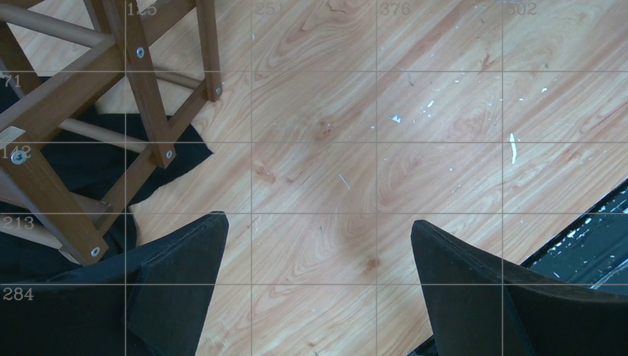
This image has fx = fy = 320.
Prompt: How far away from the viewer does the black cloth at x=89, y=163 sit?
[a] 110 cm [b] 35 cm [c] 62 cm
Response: [b] 35 cm

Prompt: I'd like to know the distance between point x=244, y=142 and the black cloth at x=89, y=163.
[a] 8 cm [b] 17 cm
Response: [b] 17 cm

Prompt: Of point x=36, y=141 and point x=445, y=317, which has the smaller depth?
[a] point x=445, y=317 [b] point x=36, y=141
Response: [a] point x=445, y=317

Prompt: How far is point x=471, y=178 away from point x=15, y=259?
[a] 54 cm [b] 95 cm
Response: [a] 54 cm

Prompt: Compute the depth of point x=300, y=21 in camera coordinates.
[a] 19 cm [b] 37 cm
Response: [b] 37 cm

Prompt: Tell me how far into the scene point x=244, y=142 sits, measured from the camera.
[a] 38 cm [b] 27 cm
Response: [a] 38 cm

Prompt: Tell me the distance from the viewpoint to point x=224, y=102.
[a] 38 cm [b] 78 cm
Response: [a] 38 cm

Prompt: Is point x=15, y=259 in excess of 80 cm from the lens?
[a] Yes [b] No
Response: [b] No

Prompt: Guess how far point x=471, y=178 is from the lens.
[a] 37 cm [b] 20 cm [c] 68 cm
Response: [a] 37 cm

